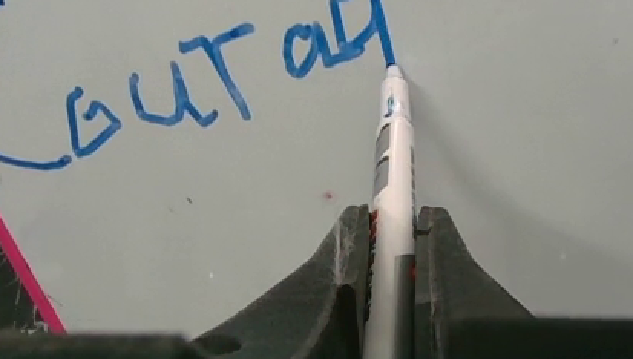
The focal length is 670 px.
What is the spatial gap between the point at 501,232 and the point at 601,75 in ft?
0.19

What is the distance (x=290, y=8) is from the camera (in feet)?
0.64

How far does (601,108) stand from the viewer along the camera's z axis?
0.17 m

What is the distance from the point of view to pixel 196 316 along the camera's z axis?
261mm

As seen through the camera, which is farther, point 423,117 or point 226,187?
point 226,187

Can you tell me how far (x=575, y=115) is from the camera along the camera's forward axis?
0.586ft

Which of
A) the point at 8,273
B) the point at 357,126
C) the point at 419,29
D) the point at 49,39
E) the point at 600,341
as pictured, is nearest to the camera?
the point at 600,341

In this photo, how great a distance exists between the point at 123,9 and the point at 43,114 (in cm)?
5.2

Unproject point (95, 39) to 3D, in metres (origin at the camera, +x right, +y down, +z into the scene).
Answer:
(-0.068, -0.045, 0.221)

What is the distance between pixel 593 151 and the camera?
18.1 cm

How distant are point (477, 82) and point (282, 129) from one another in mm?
64

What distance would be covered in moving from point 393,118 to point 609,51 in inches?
2.42

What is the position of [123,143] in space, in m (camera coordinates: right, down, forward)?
(-0.063, -0.013, 0.236)

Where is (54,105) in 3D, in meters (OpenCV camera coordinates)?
(-0.086, -0.025, 0.238)

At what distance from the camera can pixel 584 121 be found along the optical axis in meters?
0.18

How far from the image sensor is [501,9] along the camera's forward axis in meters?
0.17

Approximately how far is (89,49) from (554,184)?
0.15m

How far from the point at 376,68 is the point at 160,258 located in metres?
0.11

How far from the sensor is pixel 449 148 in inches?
7.73

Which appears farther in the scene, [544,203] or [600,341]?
[544,203]

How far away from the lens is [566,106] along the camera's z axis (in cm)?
17.8

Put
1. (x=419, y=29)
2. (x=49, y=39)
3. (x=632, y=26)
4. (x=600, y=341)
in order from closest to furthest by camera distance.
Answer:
(x=600, y=341) → (x=632, y=26) → (x=419, y=29) → (x=49, y=39)

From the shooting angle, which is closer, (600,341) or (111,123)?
(600,341)
